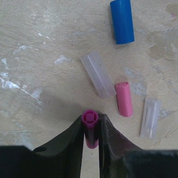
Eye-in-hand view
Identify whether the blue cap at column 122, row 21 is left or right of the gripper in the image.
right
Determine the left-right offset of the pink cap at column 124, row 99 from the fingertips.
2.7 cm to the right
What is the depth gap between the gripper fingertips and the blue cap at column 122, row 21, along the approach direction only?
approx. 3.4 cm
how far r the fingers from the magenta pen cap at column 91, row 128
approx. 2.7 cm
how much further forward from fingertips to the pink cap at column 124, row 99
approx. 0.8 cm
